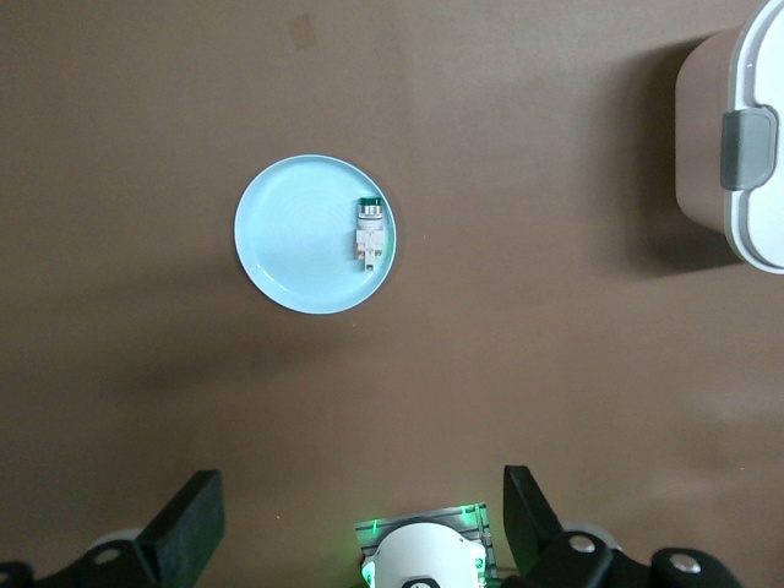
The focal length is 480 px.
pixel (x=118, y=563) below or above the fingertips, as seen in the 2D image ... below
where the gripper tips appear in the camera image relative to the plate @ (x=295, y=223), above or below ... below
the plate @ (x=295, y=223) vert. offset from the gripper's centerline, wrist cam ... 11.5 centimeters up
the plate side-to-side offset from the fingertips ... 10.7 centimeters to the left
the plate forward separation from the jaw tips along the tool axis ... 40.0 centimeters
